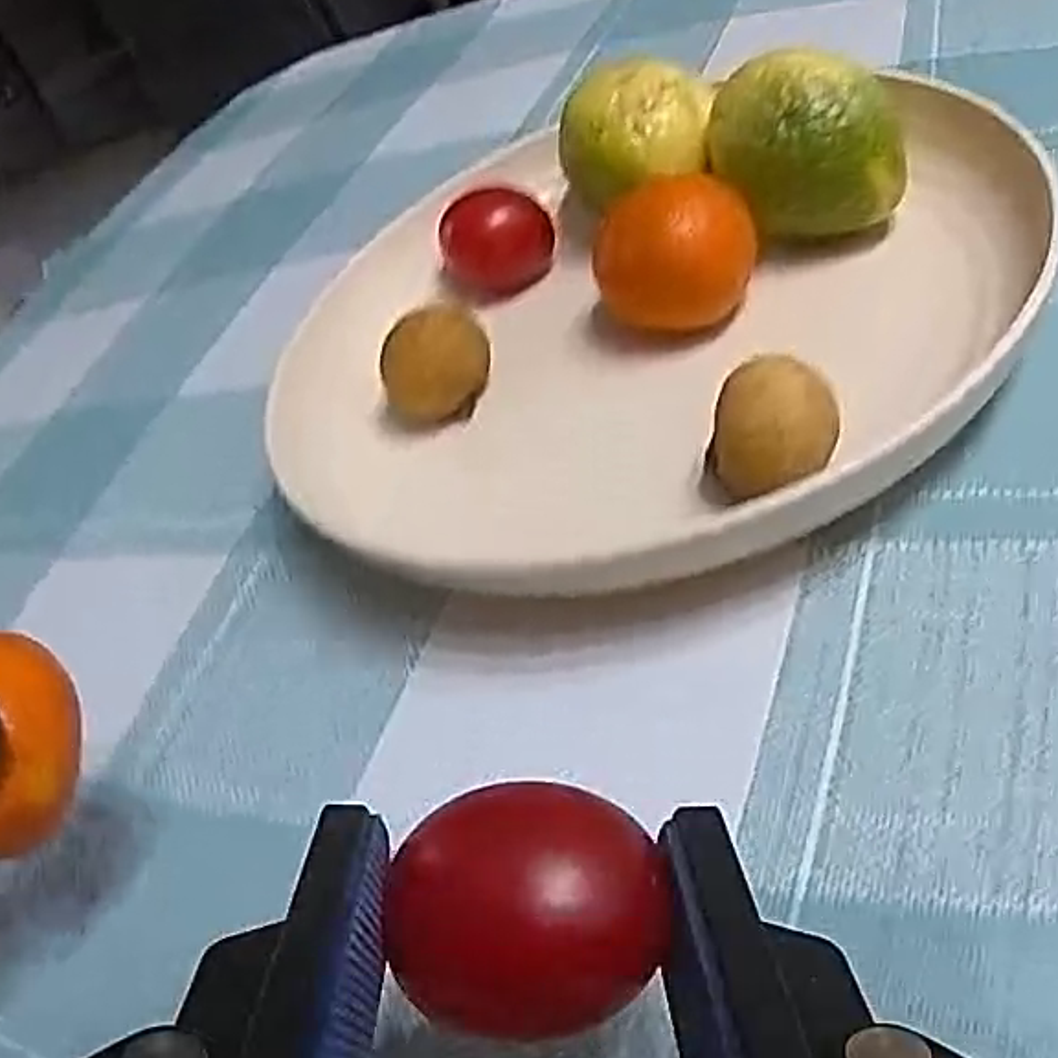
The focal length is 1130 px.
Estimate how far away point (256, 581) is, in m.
0.305
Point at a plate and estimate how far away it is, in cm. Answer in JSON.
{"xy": [572, 482], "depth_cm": 26.7}
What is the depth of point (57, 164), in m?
2.937
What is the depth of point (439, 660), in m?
0.255
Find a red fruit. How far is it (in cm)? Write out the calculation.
Position in the image: (531, 895)
Edge pixels: (527, 783), (527, 1040)
Apparent size = 1040 − 783 = 257 px
Physical size ≈ 2.6 cm
Depth = focal length × physical size / apparent size = 1130 × 2.6 / 257 = 11.4 cm
